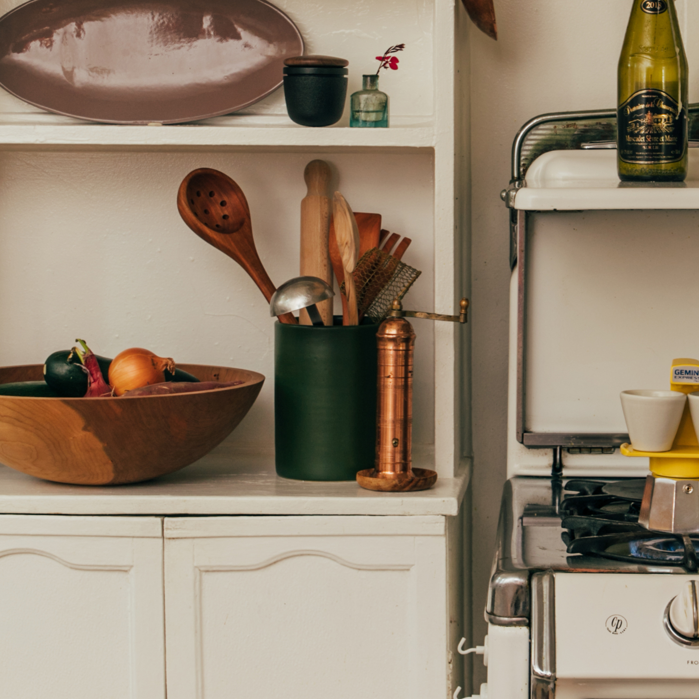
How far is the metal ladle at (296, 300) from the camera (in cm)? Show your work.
Endpoints: (281, 285), (332, 297)
Physical size ≈ 6.3 cm
Size in pixels = √((332 - 281)² + (297 - 285)²) = 52 px
Focal length ≈ 2250 px
Distance = focal length × physical size / size in pixels = 2250 × 6.3 / 52 = 272.6 cm
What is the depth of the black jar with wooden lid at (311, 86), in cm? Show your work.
Endpoints: (315, 54), (315, 126)
Physical size ≈ 8.7 cm
Size in pixels = 126 - 54 = 72 px
Distance = focal length × physical size / size in pixels = 2250 × 8.7 / 72 = 271.9 cm
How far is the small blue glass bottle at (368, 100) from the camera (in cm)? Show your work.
Endpoints: (368, 74), (368, 127)
Physical size ≈ 6.5 cm
Size in pixels = 127 - 74 = 53 px
Distance = focal length × physical size / size in pixels = 2250 × 6.5 / 53 = 275.9 cm
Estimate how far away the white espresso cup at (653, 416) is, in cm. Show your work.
Endpoints: (620, 398), (686, 398)
Physical size ≈ 7.3 cm
Size in pixels = 686 - 620 = 66 px
Distance = focal length × physical size / size in pixels = 2250 × 7.3 / 66 = 248.9 cm
